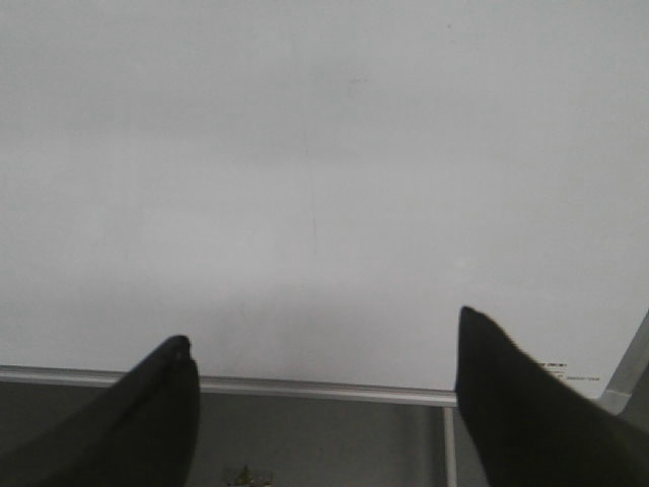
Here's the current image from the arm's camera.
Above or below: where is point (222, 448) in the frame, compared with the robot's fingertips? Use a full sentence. Point (222, 448) appears below the robot's fingertips in the frame.
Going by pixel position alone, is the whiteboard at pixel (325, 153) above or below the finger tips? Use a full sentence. The whiteboard at pixel (325, 153) appears above the finger tips in the shot.
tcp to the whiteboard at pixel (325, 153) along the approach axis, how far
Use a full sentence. The gripper's remaining advance to be level with the whiteboard at pixel (325, 153) is 18.7 cm.
